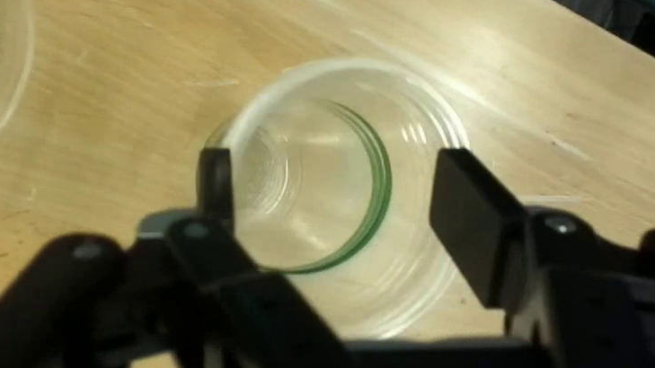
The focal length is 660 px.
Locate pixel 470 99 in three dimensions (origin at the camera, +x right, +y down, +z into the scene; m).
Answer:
(0.078, -0.047, 0.378)

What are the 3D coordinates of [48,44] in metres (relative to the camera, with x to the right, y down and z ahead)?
(-0.123, -0.062, 0.278)

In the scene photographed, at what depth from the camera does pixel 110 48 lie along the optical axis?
0.29 meters

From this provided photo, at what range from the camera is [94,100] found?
29.0cm

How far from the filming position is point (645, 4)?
1.527 feet

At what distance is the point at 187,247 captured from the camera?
115 mm

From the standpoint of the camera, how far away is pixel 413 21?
1.167 ft

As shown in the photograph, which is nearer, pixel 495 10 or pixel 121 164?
pixel 121 164

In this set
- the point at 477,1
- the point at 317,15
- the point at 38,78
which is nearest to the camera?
the point at 38,78

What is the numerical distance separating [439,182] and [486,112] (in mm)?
217

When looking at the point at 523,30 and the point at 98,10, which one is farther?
the point at 523,30

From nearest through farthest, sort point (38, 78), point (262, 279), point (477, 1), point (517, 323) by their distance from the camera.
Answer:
point (262, 279)
point (517, 323)
point (38, 78)
point (477, 1)

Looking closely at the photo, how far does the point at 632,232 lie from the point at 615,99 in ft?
0.28

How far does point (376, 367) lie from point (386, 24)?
0.28 metres

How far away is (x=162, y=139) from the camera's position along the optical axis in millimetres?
306

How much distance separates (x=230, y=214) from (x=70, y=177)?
0.19 meters

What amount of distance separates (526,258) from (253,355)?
0.212ft

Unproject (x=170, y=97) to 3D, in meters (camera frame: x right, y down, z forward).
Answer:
(-0.074, -0.041, 0.305)

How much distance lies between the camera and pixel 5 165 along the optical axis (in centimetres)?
27.7

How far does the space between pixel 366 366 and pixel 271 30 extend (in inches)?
10.03

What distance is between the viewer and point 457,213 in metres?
0.17

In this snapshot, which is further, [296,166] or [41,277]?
[296,166]

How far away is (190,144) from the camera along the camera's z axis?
0.31 metres
